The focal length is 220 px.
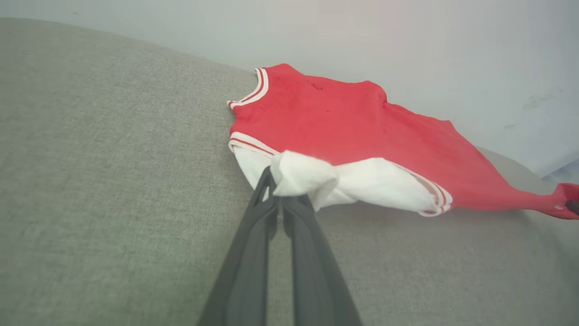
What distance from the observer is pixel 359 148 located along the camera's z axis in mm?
253

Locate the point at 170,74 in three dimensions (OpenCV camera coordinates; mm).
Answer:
(-131, -89, 245)

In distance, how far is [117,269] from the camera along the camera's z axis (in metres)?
0.12

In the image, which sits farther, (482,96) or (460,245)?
(482,96)

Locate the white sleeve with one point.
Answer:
(362, 181)

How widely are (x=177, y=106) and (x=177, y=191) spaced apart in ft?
0.32

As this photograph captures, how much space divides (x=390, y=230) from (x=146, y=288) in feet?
0.62

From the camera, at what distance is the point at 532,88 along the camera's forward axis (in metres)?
0.54

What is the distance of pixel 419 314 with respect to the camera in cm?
15.9

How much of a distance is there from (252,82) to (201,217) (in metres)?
0.20

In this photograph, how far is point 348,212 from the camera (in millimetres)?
197

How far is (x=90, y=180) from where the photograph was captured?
14.0 cm

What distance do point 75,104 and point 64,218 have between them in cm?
10.4

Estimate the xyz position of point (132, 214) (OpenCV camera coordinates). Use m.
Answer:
(-0.097, 0.037, 0.136)

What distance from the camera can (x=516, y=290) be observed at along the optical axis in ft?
0.68

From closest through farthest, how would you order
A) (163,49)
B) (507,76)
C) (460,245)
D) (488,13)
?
(460,245), (163,49), (488,13), (507,76)

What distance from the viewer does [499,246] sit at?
241mm

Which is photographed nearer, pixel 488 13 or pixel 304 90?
pixel 304 90
